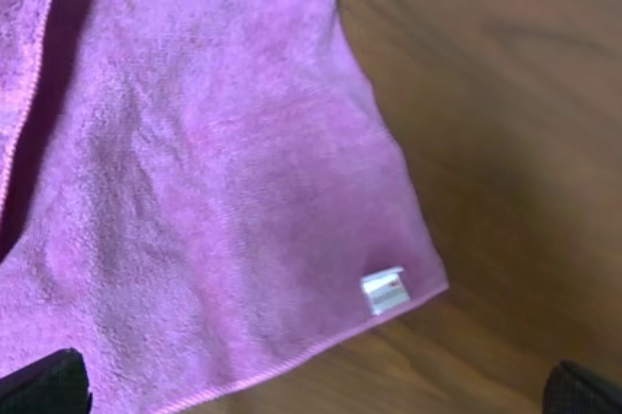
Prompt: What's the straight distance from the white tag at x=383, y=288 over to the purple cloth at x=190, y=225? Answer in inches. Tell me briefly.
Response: Looks like 4.4 inches.

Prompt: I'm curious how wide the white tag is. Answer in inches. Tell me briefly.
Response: Looks like 0.9 inches.

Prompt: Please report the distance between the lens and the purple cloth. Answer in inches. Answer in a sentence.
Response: It's roughly 9.8 inches from the lens.

